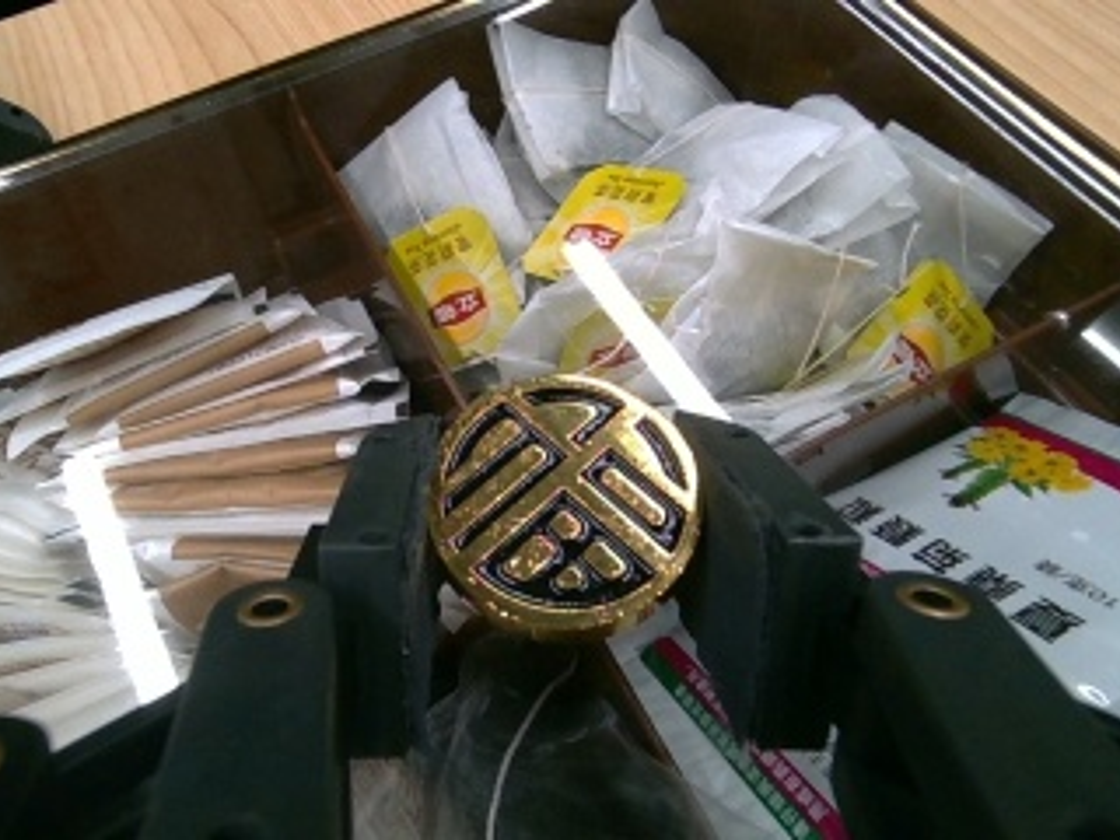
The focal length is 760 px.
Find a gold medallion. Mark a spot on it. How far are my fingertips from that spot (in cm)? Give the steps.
Where the fingertips would meet: pixel (549, 464), depth ≈ 11.2 cm
Gold medallion: pixel (561, 505), depth ≈ 8.4 cm
Ahead = object depth - fingertip depth = 8.4 - 11.2 = -2.8 cm
Right of the fingertips ≈ -0.1 cm
Down from the fingertips ≈ 0.3 cm
Total distance = sqrt(ahead^2 + right^2 + down^2) = sqrt((-2.8)^2 + (-0.1)^2 + 0.3^2) = 2.8 cm
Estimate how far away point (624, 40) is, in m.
0.187
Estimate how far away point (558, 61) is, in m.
0.182
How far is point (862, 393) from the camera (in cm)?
12.8
